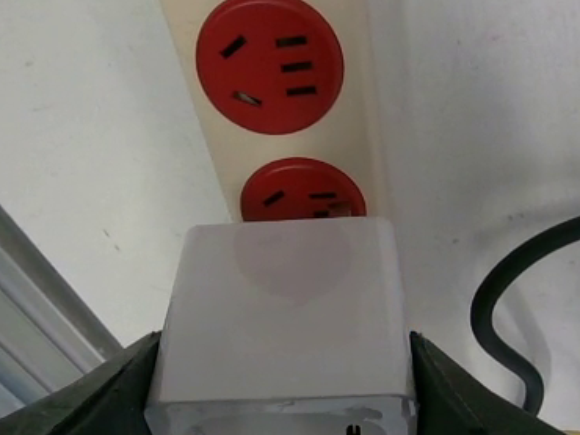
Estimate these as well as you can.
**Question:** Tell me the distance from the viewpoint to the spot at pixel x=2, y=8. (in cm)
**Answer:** 18.9 cm

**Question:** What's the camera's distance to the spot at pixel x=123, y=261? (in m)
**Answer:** 0.247 m

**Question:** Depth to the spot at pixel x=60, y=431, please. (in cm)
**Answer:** 8.6 cm

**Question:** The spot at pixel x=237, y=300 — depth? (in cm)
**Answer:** 13.8 cm

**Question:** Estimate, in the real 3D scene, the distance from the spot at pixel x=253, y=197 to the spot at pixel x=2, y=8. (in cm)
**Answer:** 9.4 cm

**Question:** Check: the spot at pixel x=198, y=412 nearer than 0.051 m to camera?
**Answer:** nope

